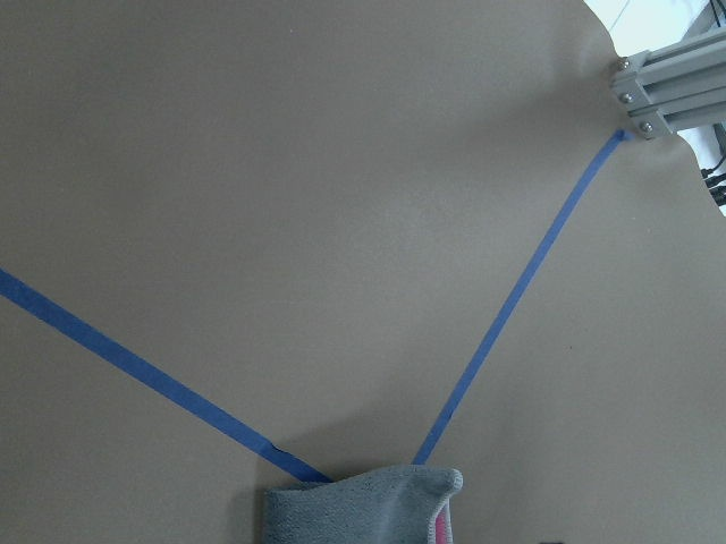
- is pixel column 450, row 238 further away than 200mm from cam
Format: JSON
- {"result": true}
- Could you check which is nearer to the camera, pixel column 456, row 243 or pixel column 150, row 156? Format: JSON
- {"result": "pixel column 150, row 156"}
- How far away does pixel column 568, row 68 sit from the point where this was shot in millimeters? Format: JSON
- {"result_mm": 406}
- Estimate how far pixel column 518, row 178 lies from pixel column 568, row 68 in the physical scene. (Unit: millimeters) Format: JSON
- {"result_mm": 99}
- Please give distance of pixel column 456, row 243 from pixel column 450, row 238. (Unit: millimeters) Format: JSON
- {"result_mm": 6}
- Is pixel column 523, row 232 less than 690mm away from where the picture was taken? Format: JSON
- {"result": true}
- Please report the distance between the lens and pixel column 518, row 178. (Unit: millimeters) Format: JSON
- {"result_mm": 390}
